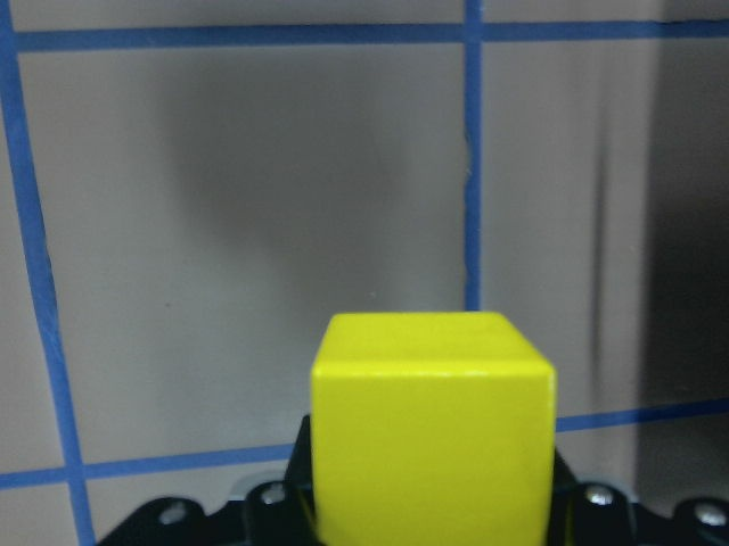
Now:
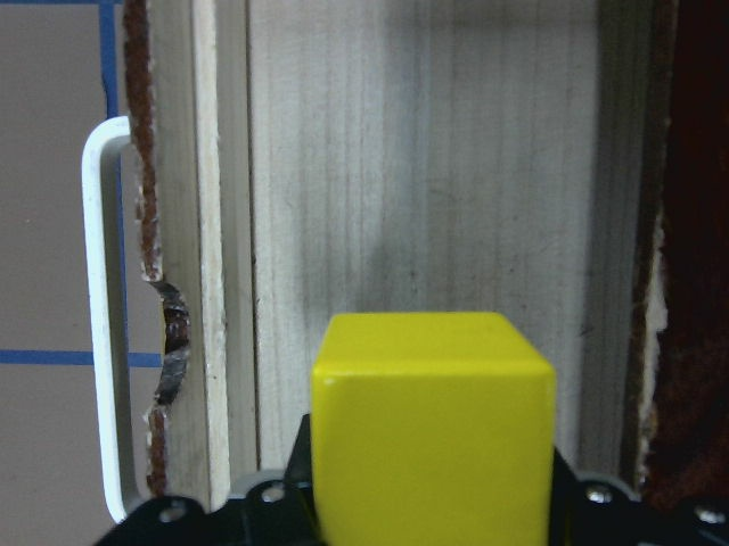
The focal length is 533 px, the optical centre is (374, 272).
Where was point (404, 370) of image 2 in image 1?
moved
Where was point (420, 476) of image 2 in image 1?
moved
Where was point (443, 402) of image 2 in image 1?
moved
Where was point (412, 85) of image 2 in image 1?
out of view
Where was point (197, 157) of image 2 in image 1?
out of view
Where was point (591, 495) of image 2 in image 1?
on the gripper
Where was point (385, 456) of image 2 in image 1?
moved
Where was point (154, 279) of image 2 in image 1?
out of view
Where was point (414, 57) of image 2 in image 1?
out of view
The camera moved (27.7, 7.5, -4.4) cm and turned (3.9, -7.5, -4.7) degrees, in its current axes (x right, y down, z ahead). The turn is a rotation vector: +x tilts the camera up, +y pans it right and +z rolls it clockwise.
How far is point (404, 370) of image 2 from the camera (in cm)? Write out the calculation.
Match in image 1: it moved, so can't triangulate
Estimated depth: about 11.4 cm
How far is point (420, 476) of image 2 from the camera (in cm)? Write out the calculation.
Match in image 1: it moved, so can't triangulate
Estimated depth: about 11.6 cm
